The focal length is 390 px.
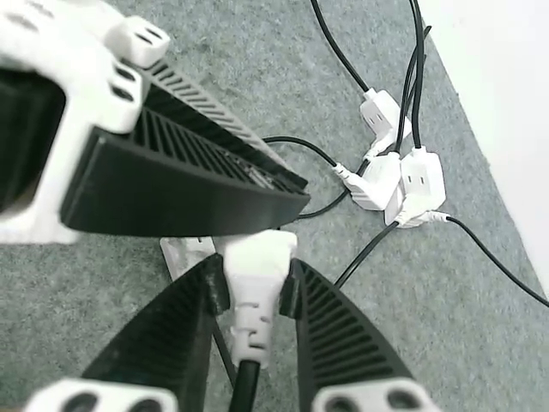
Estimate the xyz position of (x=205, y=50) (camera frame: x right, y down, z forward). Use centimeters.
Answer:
(-5.3, -12.3, 31.9)

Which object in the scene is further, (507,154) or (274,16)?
(507,154)

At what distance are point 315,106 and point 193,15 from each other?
13.0cm

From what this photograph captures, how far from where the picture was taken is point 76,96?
0.066m

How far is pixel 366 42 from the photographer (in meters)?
0.417

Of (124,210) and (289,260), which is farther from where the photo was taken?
(289,260)

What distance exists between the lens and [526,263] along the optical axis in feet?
1.550

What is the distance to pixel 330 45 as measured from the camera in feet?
1.273

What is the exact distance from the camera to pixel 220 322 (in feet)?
0.902

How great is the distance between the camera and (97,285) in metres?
0.244

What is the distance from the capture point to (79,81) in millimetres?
65

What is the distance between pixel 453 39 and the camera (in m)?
0.462

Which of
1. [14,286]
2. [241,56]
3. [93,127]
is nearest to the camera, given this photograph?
[93,127]

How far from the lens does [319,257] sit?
0.328m

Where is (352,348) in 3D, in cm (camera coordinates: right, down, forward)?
(1.9, 3.4, 8.9)

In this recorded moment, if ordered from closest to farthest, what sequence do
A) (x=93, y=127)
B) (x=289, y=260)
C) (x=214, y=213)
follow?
1. (x=93, y=127)
2. (x=214, y=213)
3. (x=289, y=260)

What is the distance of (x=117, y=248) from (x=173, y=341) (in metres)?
0.181

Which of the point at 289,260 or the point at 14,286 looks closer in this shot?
the point at 289,260

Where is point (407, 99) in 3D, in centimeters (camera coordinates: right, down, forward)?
(14.4, -10.6, 41.0)

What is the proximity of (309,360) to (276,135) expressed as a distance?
0.864 ft

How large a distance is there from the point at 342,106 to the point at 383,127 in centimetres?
4.5

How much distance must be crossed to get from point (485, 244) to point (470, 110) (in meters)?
0.162
